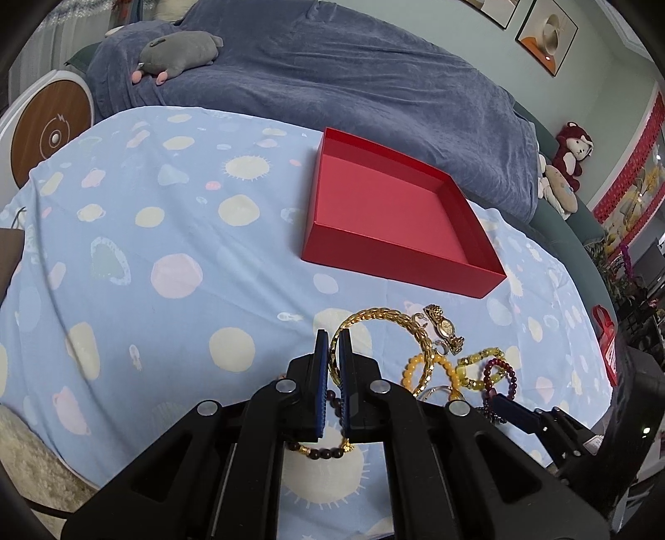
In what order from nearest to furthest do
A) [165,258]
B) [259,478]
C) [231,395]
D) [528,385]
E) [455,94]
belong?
[259,478] → [231,395] → [165,258] → [528,385] → [455,94]

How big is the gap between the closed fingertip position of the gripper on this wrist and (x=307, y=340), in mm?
67

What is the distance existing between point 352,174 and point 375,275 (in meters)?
0.194

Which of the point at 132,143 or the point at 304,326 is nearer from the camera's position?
the point at 304,326

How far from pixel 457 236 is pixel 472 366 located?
0.711 ft

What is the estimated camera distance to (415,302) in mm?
255

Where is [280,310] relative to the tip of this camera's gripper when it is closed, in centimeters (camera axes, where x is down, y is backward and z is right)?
(-0.2, -7.1, -4.2)

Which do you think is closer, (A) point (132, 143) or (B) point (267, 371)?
(B) point (267, 371)

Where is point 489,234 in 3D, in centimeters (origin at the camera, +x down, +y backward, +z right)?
(-6.8, -42.5, 30.2)

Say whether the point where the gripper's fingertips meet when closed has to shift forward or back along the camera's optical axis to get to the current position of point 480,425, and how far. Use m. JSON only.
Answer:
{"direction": "back", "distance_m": 0.078}

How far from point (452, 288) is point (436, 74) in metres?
1.393

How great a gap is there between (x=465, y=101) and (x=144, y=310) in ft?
5.206

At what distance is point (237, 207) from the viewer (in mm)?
258

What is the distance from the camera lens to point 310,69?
3.046 ft

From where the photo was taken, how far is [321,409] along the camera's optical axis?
73 mm

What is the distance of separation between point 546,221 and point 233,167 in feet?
4.942

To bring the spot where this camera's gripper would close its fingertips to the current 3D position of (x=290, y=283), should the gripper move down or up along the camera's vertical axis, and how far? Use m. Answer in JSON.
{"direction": "up", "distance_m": 0.023}

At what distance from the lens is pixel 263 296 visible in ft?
0.666

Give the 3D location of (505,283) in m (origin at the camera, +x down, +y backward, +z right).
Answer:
(0.021, -0.333, 0.269)

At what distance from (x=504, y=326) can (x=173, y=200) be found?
43.0 centimetres

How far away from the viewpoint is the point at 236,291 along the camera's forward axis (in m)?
0.197

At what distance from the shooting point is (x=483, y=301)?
294 millimetres

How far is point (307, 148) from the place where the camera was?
392 mm

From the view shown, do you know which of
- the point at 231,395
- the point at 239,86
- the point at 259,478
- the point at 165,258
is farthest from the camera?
the point at 239,86

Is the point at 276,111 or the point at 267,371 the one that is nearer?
the point at 267,371

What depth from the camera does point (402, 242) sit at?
1.021ft

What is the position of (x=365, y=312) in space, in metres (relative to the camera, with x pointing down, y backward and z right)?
(0.026, -0.153, 0.020)
